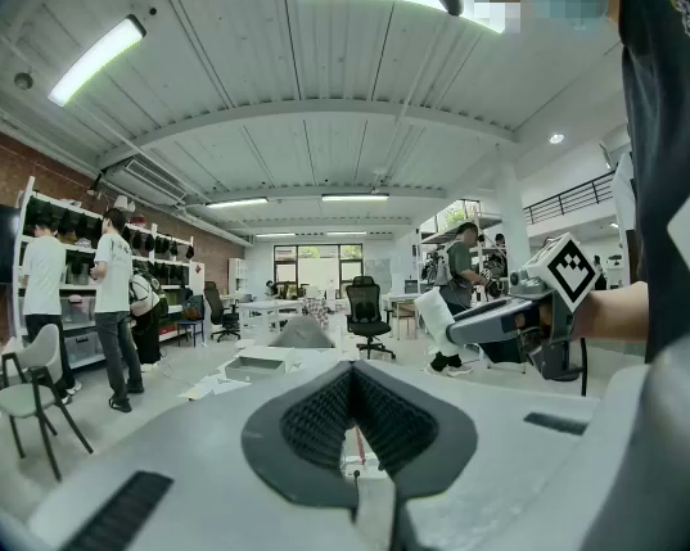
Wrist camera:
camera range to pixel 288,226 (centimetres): 506
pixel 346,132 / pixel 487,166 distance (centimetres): 223
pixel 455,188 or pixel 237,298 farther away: pixel 237,298
